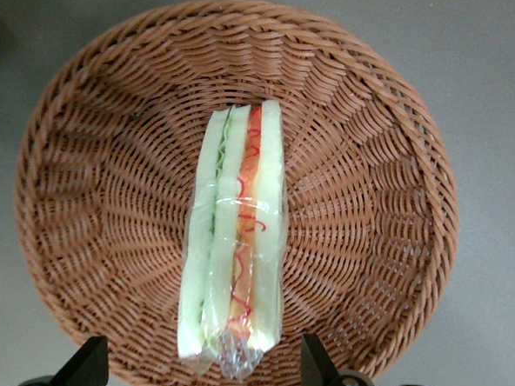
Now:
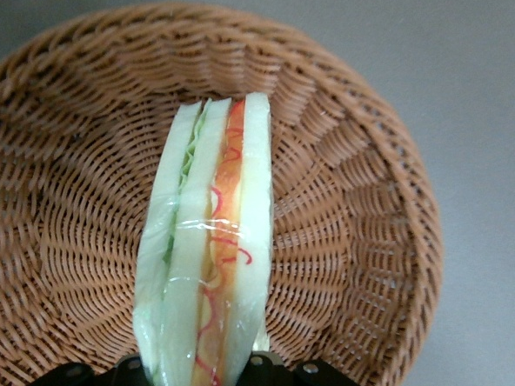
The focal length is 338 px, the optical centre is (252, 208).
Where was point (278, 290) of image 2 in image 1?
[307, 255]
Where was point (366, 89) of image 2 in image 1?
[391, 74]
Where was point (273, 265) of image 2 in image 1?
[301, 232]
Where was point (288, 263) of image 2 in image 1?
[316, 231]
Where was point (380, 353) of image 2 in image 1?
[397, 313]
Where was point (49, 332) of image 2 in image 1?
[108, 285]
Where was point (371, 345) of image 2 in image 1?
[389, 306]
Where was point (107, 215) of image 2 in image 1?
[158, 185]
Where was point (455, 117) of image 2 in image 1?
[481, 98]
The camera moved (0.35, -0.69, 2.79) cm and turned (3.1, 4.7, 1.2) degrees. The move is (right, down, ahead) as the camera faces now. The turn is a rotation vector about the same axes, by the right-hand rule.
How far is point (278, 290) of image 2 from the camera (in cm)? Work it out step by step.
In image 1: (307, 255)
Lens distortion: small
Corrected for the turn = (307, 255) rotated by (-3.1, -4.7, -1.2) degrees = (280, 272)
Parallax in y = 272 - 290 = -18 px
Pixels from centre = 272 - 208 = 64 px
Depth = (focal length * move down - pixels from centre * move ahead) / parallax = (338 * (-0.69) - 64 * 2.79) / (-18) = (-233.22 - 178.56) / (-18) = -411.78 / (-18) = 22.9 cm
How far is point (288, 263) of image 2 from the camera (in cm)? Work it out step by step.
In image 1: (316, 231)
Lens distortion: small
Corrected for the turn = (316, 231) rotated by (-3.1, -4.7, -1.2) degrees = (289, 248)
Parallax in y = 248 - 263 = -15 px
Pixels from centre = 248 - 208 = 40 px
Depth = (focal length * move down - pixels from centre * move ahead) / parallax = (338 * (-0.69) - 40 * 2.79) / (-15) = (-233.22 - 111.6) / (-15) = -344.82 / (-15) = 23.0 cm
